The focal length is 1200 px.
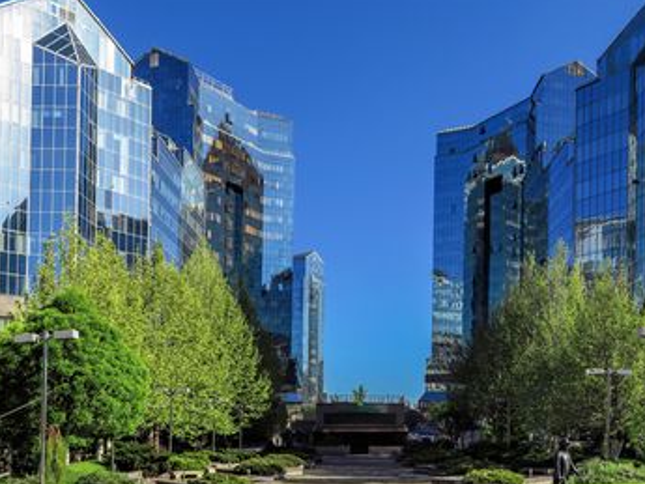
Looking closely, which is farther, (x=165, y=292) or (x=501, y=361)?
(x=501, y=361)

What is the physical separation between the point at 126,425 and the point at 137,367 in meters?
2.22

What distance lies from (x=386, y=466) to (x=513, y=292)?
1707 cm

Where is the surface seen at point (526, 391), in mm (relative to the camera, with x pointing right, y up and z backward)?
(9248, -6789, -53938)

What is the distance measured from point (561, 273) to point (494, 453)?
40.0 ft

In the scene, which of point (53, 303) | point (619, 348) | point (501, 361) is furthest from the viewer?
point (501, 361)

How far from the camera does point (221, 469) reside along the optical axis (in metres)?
47.4

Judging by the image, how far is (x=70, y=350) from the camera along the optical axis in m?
36.6

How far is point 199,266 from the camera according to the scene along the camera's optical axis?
66187mm

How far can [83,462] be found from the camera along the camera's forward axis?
43.6 m

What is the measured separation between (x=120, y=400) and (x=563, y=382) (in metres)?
20.1

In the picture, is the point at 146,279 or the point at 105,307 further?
the point at 146,279

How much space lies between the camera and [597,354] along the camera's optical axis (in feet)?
160

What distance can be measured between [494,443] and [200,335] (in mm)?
17661

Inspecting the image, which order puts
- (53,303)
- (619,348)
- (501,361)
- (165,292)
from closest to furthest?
(53,303) → (619,348) → (165,292) → (501,361)

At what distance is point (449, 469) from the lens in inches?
1868

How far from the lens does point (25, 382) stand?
36242 mm

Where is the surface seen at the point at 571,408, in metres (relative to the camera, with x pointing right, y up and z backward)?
(10.31, -6.90, -49.24)

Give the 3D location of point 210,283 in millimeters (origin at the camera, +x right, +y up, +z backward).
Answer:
(-6090, -2256, -65467)

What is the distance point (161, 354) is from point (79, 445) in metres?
12.5

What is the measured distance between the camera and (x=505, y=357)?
6868cm

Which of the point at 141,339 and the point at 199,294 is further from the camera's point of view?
the point at 199,294

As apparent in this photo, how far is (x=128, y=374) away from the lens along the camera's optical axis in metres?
38.8
